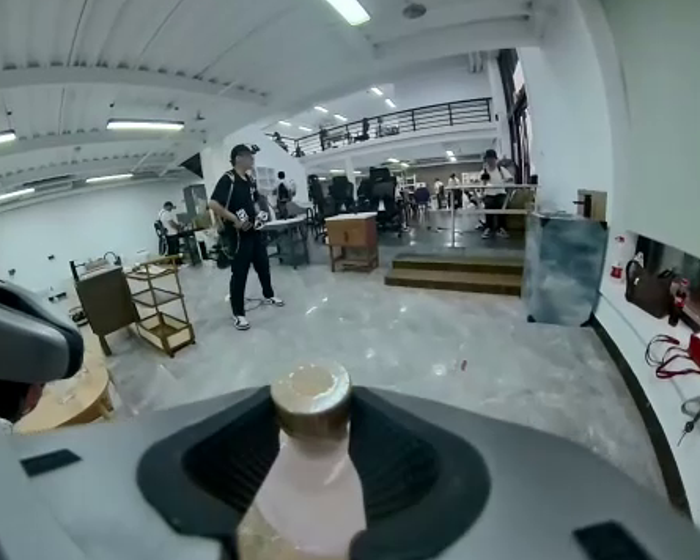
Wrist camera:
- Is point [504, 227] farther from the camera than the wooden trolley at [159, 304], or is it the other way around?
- Point [504, 227]
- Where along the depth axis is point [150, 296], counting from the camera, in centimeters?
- 164 centimeters
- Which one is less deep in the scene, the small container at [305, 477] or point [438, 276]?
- The small container at [305, 477]
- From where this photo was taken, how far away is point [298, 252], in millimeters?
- 3931 millimeters
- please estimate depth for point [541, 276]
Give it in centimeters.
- 153 centimeters
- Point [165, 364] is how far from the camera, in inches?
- 58 inches
